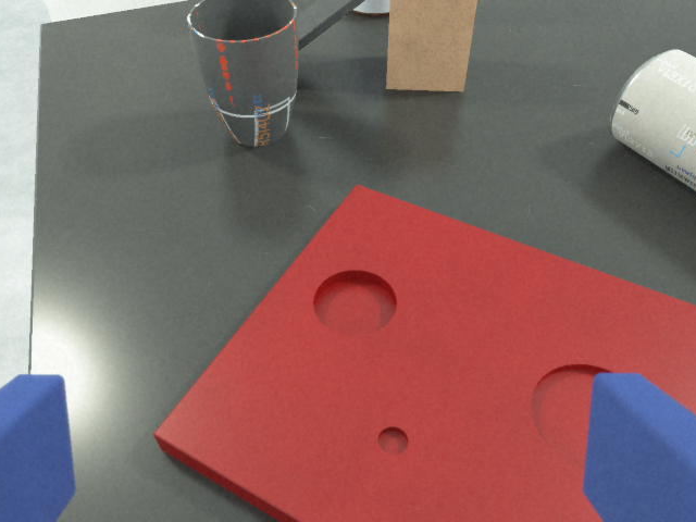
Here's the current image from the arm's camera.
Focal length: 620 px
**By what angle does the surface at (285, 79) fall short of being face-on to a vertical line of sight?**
Approx. 85 degrees

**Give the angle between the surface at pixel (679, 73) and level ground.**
Approx. 19 degrees

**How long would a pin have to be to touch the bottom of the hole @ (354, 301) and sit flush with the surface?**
Approx. 0.6 cm

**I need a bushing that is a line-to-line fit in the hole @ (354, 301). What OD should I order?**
Approx. 3.6 cm

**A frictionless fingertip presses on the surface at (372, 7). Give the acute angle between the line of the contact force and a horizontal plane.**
Approx. 0 degrees

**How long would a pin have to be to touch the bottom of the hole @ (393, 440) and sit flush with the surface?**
Approx. 0.3 cm

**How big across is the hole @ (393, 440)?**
Approx. 1.1 cm

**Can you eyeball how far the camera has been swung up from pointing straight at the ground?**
Approx. 42 degrees

